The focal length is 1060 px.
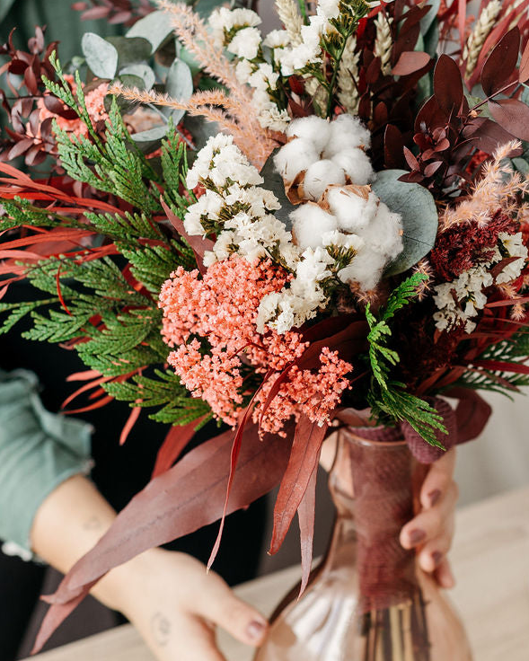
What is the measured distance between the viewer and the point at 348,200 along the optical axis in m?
0.40

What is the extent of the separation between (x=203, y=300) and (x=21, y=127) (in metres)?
0.14

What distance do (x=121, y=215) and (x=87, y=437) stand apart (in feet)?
1.47

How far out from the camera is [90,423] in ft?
3.54

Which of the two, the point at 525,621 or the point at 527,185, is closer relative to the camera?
the point at 527,185

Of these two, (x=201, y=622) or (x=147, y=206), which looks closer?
(x=147, y=206)

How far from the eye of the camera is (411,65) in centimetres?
42

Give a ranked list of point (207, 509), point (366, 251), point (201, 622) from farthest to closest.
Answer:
point (201, 622) > point (207, 509) > point (366, 251)

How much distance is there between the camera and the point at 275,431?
43 cm

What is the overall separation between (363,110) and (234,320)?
12 cm

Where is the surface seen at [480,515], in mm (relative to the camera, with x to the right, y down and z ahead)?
(182, 156, 884)

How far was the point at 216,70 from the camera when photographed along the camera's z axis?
17.3 inches

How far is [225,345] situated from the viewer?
16.6 inches

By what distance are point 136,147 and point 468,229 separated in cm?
16

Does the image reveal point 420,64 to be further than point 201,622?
No

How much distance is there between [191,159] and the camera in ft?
1.68

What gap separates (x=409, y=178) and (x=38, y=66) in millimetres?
178

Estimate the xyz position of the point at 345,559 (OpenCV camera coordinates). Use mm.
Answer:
(45, 126, 585)

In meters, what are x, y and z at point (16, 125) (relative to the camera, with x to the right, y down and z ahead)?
(-0.11, -0.09, 0.48)

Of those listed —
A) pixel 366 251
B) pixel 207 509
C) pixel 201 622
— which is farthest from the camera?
pixel 201 622

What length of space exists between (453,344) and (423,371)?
22 millimetres

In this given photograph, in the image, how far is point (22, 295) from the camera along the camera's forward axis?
3.68ft

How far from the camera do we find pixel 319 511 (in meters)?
1.07
